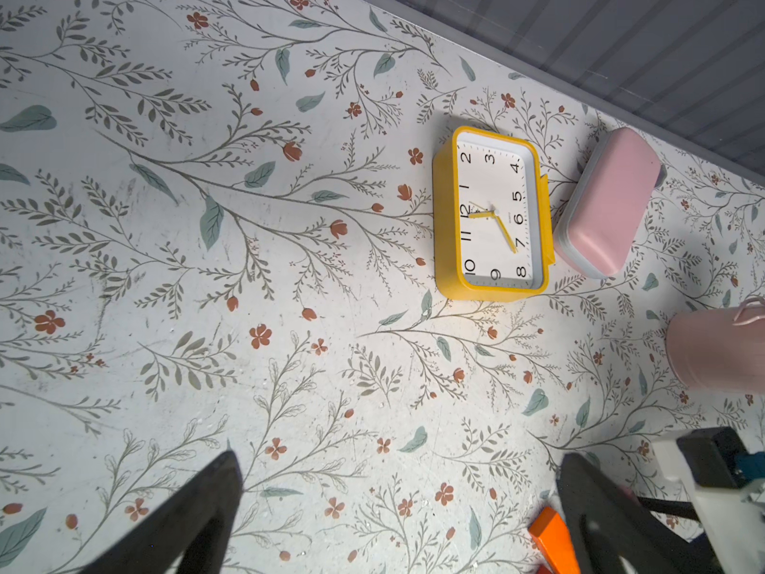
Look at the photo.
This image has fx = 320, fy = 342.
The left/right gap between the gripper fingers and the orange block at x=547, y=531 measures 0.13 m to the right.
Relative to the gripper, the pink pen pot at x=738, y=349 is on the right.
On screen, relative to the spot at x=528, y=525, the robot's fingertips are higher.
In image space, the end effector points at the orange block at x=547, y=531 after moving down.
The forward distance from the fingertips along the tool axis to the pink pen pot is 0.20 m.
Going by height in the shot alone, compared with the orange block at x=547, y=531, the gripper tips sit higher.
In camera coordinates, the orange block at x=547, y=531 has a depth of 0.28 m.
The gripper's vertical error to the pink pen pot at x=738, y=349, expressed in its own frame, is 0.11 m down.
